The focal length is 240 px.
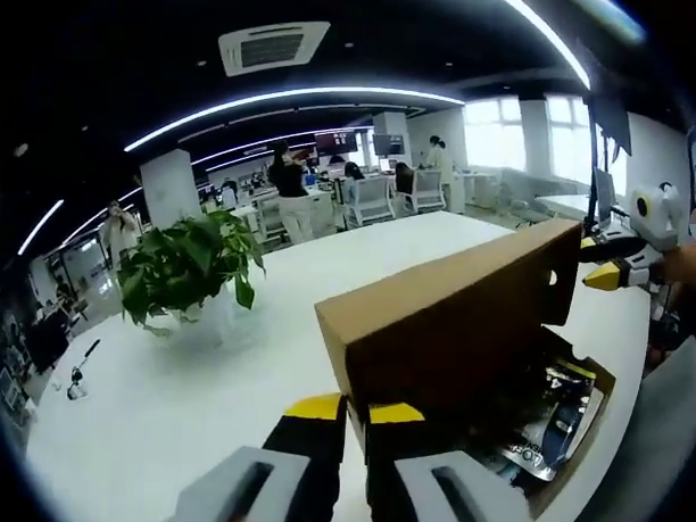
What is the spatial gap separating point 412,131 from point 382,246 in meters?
6.298

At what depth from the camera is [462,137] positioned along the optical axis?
4.503 m

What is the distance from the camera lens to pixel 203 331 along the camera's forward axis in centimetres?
44.5

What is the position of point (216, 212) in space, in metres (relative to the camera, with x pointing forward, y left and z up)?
(0.428, 0.265, 0.104)

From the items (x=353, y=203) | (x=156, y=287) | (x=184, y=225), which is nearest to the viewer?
(x=156, y=287)

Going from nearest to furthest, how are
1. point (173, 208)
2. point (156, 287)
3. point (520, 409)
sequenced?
point (520, 409), point (156, 287), point (173, 208)

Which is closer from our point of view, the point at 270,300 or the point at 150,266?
the point at 150,266

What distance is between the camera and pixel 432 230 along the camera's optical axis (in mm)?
979

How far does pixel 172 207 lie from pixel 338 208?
3.862 metres

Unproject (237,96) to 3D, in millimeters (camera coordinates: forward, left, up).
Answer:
(2803, 1733, 2630)

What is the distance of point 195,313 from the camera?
1.334ft

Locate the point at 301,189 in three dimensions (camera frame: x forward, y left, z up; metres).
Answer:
(2.612, 0.523, 0.819)

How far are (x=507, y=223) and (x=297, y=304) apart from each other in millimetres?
3721

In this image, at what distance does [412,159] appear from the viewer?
611.4cm

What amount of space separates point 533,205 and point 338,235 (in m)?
2.662

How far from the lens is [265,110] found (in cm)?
401.9

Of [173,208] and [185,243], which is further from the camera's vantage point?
[173,208]

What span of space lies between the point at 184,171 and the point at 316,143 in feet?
11.982

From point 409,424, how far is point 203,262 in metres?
0.393

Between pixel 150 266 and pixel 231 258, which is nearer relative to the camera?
pixel 150 266

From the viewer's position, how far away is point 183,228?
369mm

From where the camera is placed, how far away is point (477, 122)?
4.088 metres

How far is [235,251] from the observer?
0.484 m
